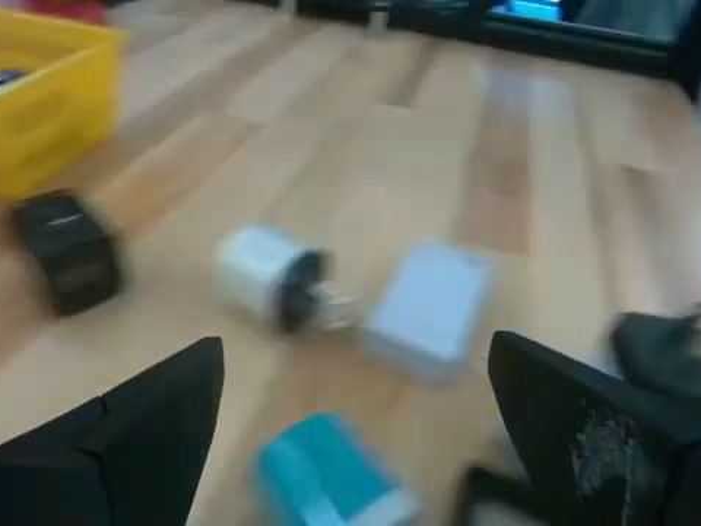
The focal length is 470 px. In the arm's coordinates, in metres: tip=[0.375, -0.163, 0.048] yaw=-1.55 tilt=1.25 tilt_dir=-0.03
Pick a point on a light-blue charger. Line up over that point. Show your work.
Light-blue charger: pixel (324, 468)
Where the gripper would land: (339, 438)
Offset right in the image ≈ -0.005 m
Offset up in the image ≈ -0.010 m
Image right, in the arm's axes = (cos(yaw), sin(yaw)) = (cos(-1.55), sin(-1.55)) = (0.021, -1.000)
Image up, in the arm's axes = (-sin(yaw), cos(yaw)) = (1.000, 0.021)
Move = offset right * image right + offset up * image up = -0.005 * (0.021, -1.000) + (-0.010) * (1.000, 0.021) = (-0.010, 0.005) m
New position = tip + move = (0.375, -0.163) + (-0.010, 0.005) = (0.365, -0.158) m
Length of the move = sqrt((-0.010)^2 + 0.005^2) = 0.011 m
Lined up before the move (within 0.02 m)? 0.011 < 0.02, so yes
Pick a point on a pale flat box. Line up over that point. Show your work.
Pale flat box: pixel (430, 306)
Where the gripper would land: (339, 438)
Offset right in the image ≈ 0.040 m
Offset up in the image ≈ 0.068 m
Image right, in the arm's axes = (cos(yaw), sin(yaw)) = (cos(-1.55), sin(-1.55)) = (0.021, -1.000)
Image up, in the arm's axes = (-sin(yaw), cos(yaw)) = (1.000, 0.021)
Move = offset right * image right + offset up * image up = 0.040 * (0.021, -1.000) + 0.068 * (1.000, 0.021) = (0.069, -0.039) m
New position = tip + move = (0.375, -0.163) + (0.069, -0.039) = (0.444, -0.202) m
Length of the move = sqrt(0.069^2 + (-0.039)^2) = 0.079 m
Lined up before the move (within 0.02 m)? 0.079 >= 0.02, so no
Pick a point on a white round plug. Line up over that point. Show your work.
White round plug: pixel (266, 273)
Where the gripper would land: (339, 438)
Offset right in the image ≈ -0.027 m
Offset up in the image ≈ 0.066 m
Image right, in the arm's axes = (cos(yaw), sin(yaw)) = (cos(-1.55), sin(-1.55)) = (0.021, -1.000)
Image up, in the arm's axes = (-sin(yaw), cos(yaw)) = (1.000, 0.021)
Move = offset right * image right + offset up * image up = -0.027 * (0.021, -1.000) + 0.066 * (1.000, 0.021) = (0.065, 0.028) m
New position = tip + move = (0.375, -0.163) + (0.065, 0.028) = (0.440, -0.135) m
Length of the move = sqrt(0.065^2 + 0.028^2) = 0.071 m
Lined up before the move (within 0.02 m)? 0.071 >= 0.02, so no
